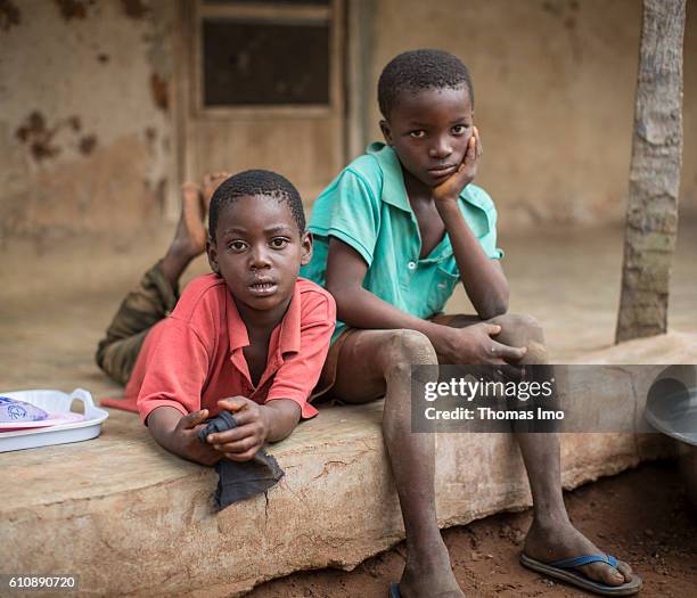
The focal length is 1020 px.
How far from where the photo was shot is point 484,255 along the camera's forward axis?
8.97 ft

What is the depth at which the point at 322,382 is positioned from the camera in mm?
2771

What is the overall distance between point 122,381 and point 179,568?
42.3 inches

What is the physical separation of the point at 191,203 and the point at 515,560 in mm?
1547

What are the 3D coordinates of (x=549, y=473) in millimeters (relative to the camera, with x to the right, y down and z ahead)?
(520, 451, 2643)

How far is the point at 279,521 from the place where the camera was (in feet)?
8.02

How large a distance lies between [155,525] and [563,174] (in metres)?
4.67

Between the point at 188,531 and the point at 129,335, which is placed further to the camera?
the point at 129,335

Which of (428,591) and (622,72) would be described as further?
(622,72)

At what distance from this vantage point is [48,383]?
3318 millimetres

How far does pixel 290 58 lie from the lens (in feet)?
17.6

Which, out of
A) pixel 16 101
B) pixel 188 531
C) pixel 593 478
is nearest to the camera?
pixel 188 531

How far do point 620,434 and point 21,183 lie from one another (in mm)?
2944

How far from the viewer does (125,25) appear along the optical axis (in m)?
4.83

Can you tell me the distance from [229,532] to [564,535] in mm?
857

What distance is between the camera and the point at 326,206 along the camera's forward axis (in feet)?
9.14

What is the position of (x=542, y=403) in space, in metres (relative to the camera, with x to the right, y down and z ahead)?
(0.51, 0.28, 2.69)

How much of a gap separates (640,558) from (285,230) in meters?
1.43

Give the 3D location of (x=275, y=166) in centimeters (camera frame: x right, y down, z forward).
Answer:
(-39, -71, 546)

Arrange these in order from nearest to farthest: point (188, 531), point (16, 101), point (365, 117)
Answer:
point (188, 531), point (16, 101), point (365, 117)

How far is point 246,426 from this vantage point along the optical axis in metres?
2.19

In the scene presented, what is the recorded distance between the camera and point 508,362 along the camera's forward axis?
263 cm
